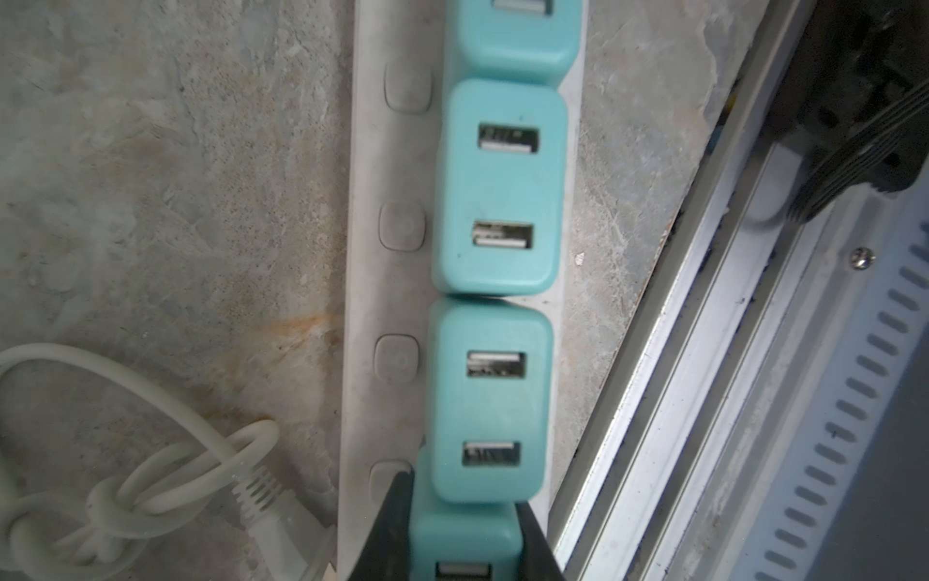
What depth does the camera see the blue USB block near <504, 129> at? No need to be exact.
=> 0.07 metres
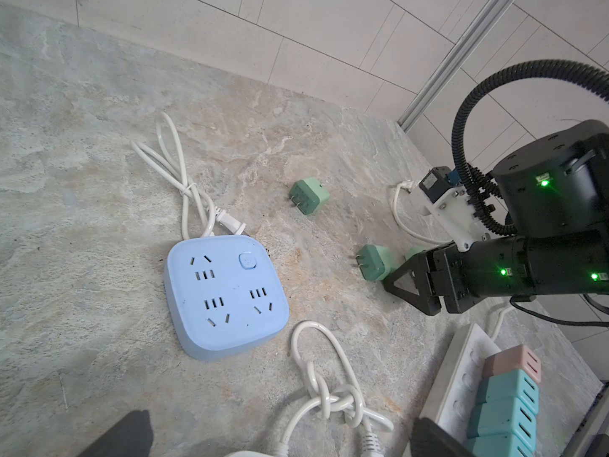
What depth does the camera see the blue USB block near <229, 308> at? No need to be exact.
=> 0.23 metres
